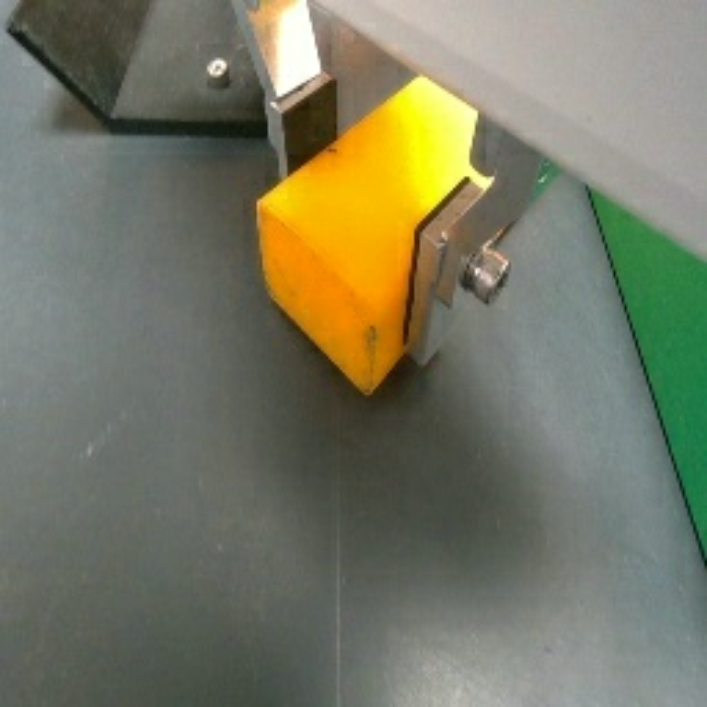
Prompt: camera to point <399, 266> distance pls
Tell me briefly.
Response: 135 millimetres.

Prompt: Determine whether point <426, 633> or point <51, 404> is closer to the camera. Answer in a sentence.
Response: Point <426, 633> is nearer the lens.

Prompt: Depth comparison between point <260, 451> and point <412, 686>: which is farther? Answer in a sentence.
Response: Point <260, 451> is the farther one.

Prompt: In three-dimensional space, how far apart are point <399, 266> and point <45, 280>? Tell me briefly.
Response: Looks like 131 millimetres.

